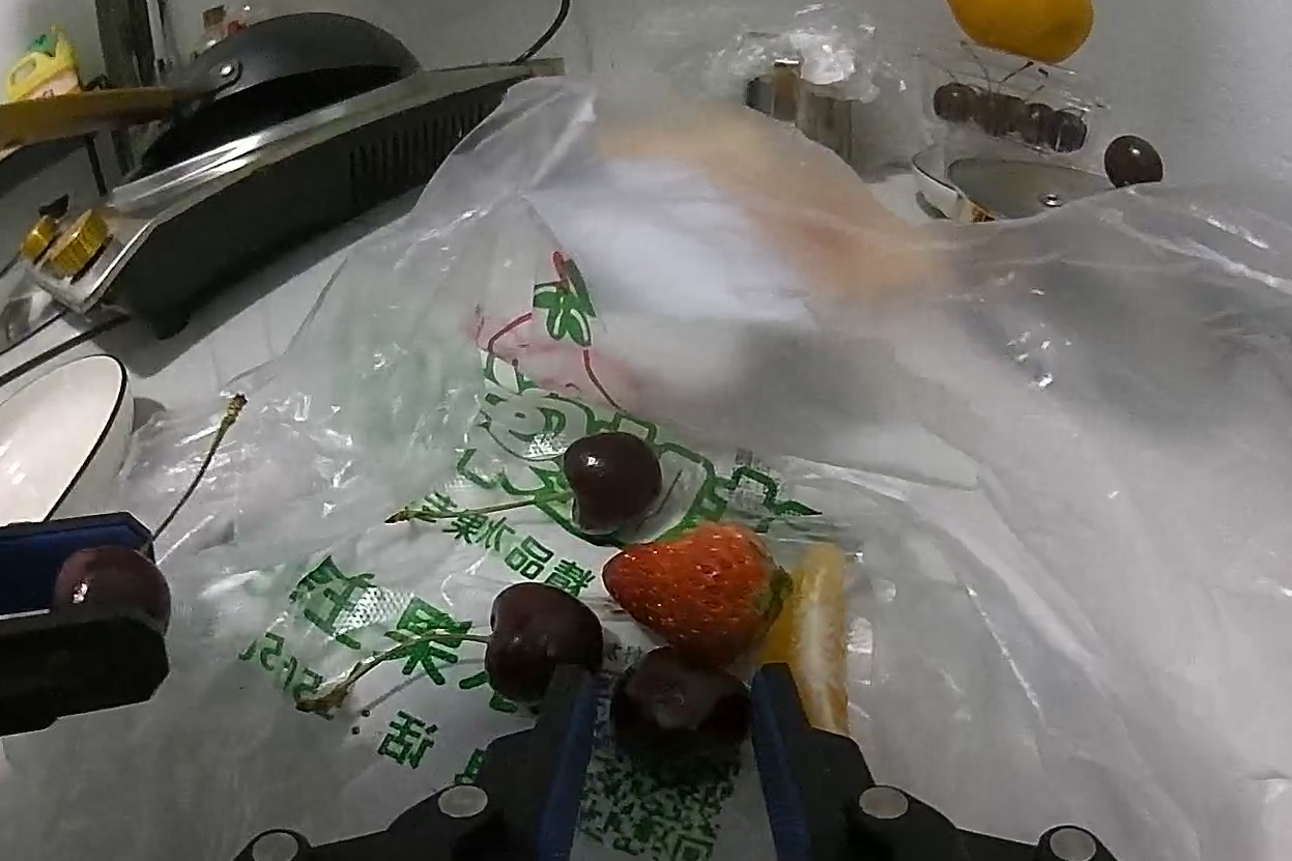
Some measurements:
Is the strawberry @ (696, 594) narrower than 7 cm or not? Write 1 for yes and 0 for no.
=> 1
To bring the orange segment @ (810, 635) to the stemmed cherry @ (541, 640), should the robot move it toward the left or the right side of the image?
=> left
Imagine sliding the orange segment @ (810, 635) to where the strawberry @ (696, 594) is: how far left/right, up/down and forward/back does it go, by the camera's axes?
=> 2 cm left, then 1 cm up, then 1 cm forward
